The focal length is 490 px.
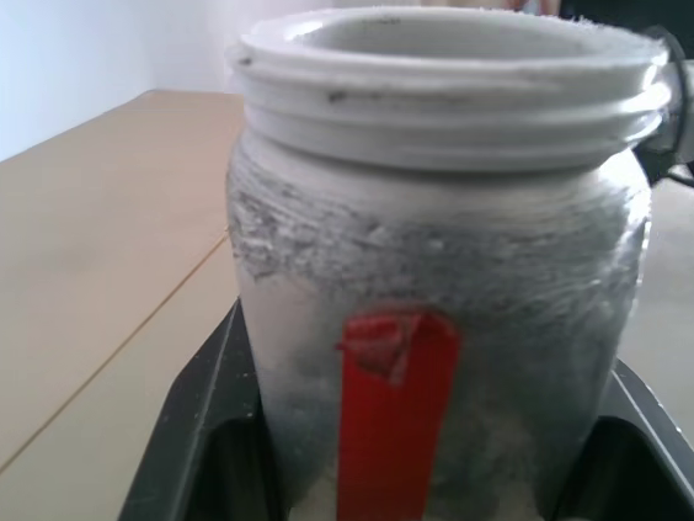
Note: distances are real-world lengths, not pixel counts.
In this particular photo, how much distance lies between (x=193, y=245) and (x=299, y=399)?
0.367 metres

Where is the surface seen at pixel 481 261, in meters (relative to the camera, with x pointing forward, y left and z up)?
(0.055, -0.015, 0.000)

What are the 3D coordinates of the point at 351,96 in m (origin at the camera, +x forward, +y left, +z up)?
(0.050, 0.000, 0.017)

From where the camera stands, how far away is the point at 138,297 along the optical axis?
0.350 meters

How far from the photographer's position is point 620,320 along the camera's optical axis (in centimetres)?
6.1

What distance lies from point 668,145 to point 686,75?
0.041 metres

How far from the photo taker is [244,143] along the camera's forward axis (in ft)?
0.201

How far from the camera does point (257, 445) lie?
0.202 feet

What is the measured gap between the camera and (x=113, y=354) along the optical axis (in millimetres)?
304

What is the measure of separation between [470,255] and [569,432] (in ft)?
0.087

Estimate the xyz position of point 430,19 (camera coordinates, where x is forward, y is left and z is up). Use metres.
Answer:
(0.065, -0.011, 0.033)

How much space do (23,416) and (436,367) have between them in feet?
0.960

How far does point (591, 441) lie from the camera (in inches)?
2.49

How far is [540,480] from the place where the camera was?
0.062 metres

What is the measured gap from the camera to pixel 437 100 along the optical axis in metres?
0.048

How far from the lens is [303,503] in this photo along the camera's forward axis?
0.064m
